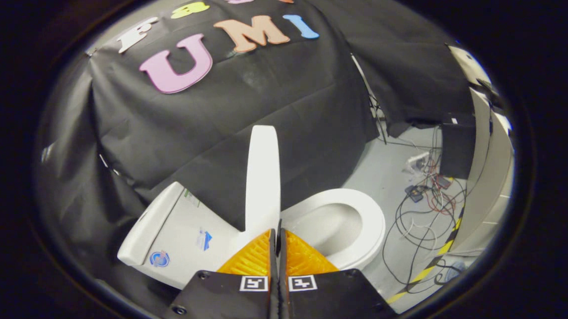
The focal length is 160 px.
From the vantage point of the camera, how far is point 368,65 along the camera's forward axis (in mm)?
953

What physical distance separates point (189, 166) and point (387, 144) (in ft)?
4.494

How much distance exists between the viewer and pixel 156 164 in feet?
1.779

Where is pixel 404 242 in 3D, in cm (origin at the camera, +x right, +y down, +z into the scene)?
(52.9, 40.1, 46.2)

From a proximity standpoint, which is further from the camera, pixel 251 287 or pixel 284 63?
pixel 284 63

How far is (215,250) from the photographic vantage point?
0.332 meters

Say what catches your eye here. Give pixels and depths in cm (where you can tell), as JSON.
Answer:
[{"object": "grey floor", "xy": [386, 167], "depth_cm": 94.3}, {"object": "black cloth wall", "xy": [237, 108], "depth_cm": 63.8}, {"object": "toilet seat", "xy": [366, 217]}, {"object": "open bowl", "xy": [328, 227]}, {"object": "white cistern", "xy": [177, 232], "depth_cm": 27.0}, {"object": "toilet lid", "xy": [262, 175]}]

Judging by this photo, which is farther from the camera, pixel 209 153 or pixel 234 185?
pixel 234 185

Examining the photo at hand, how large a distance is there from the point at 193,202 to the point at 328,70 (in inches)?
38.01

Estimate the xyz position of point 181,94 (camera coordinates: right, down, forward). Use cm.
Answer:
(-42.2, -32.0, 53.3)

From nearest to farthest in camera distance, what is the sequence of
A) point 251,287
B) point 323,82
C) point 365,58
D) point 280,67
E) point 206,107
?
point 251,287 < point 206,107 < point 280,67 < point 323,82 < point 365,58

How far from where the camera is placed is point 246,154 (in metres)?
0.702

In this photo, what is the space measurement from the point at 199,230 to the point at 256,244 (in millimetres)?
340

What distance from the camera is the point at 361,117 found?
3.181 ft

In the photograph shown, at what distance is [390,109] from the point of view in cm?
110.5

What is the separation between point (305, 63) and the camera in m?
0.707

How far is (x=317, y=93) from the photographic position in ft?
2.519

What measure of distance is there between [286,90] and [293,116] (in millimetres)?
148
